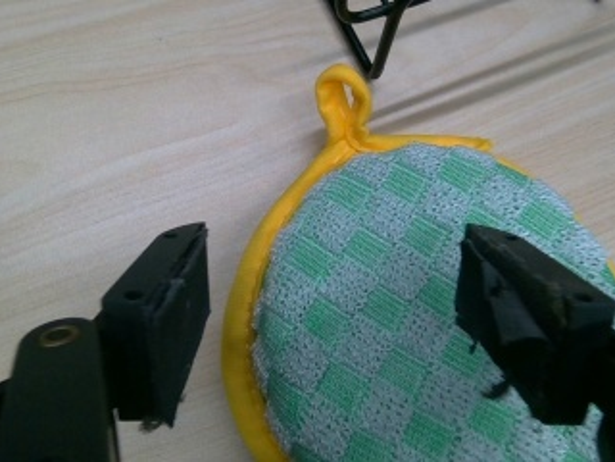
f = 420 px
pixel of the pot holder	(391, 289)
